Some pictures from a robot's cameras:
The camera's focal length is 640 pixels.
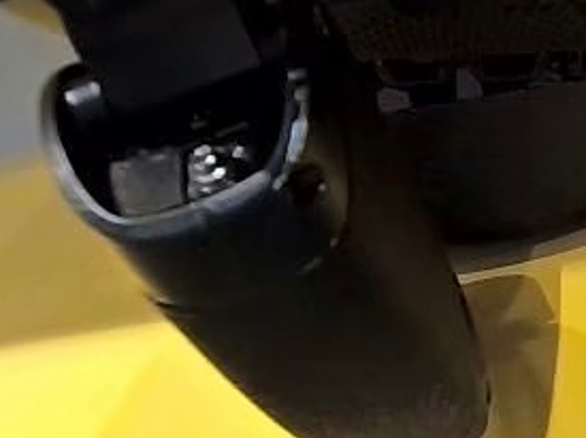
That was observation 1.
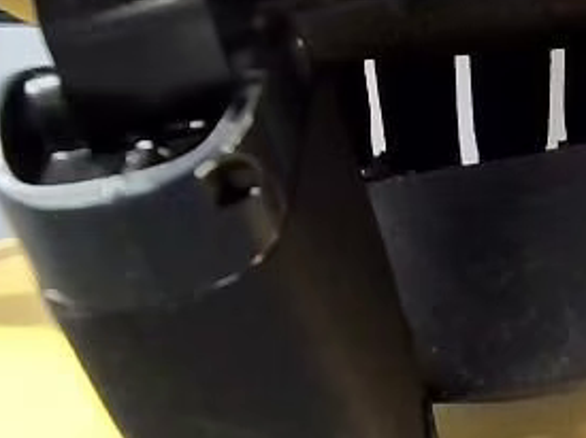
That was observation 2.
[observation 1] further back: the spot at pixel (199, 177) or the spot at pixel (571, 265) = spot at pixel (571, 265)
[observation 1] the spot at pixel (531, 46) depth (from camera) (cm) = 8
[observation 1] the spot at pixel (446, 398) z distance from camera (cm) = 8
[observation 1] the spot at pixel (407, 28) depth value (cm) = 7
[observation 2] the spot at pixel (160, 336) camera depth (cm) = 6
